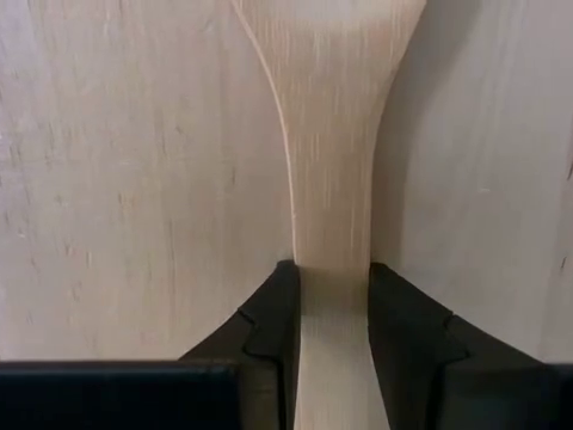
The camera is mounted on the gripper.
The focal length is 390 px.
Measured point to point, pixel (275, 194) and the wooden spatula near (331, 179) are 17 millimetres apart.
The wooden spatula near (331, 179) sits 110 millimetres from the camera.
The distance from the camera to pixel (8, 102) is 96 millimetres.
